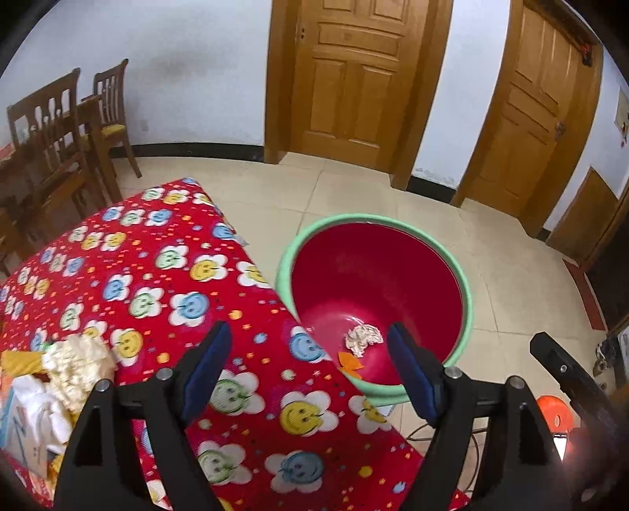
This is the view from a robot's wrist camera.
Prompt: Where along the depth axis is pixel (265,309), counting from the camera, in centimetres? Return JSON.
Response: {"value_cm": 20.1}

Prompt: Where along the depth axis is pixel (219,173), counting from the camera, in centimetres? Return JSON.
Response: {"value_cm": 144.0}

Prompt: Where along the depth axis is pixel (305,168), counting from the camera, in centimetres? Return JSON.
Response: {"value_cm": 155.4}

Prompt: Where along the depth axis is pixel (170,354), counting from the camera, in centimetres? Return JSON.
Response: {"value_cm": 16.1}

Prompt: Where along the depth axis is pixel (451,166), counting from the camera, in centimetres? Return JSON.
Response: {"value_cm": 129.1}

Prompt: Where along the depth axis is pixel (327,221), counting from the camera, in centimetres? Return JSON.
Response: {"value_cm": 31.5}

Prompt: Camera-to-pixel (386,430) range, in centimetres? Return JSON.
Response: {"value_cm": 13.9}

